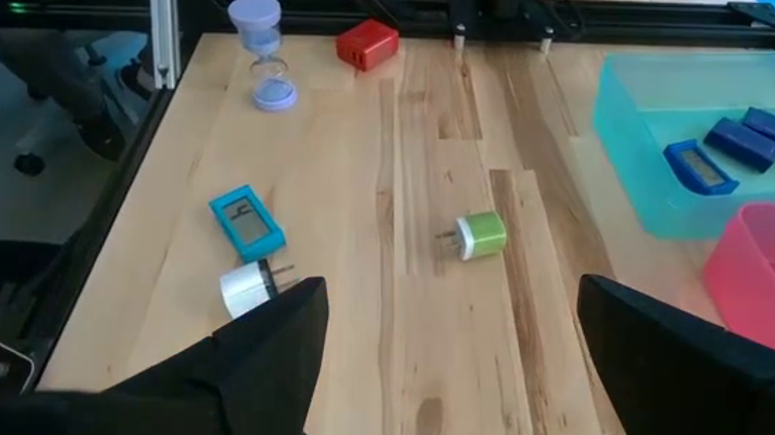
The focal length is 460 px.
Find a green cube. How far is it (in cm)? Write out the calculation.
Position in the image: (481, 235)
Edges: (477, 213), (486, 255)
Apparent size = sqrt((486 - 477)^2 + (255 - 213)^2) = 43 px
Physical size: about 3.4 cm
Distance from the camera = focal length * physical size / apparent size = 460 * 3.4 / 43 = 36.4 cm
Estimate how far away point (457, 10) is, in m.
0.556
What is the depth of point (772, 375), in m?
0.061
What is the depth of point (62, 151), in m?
1.542
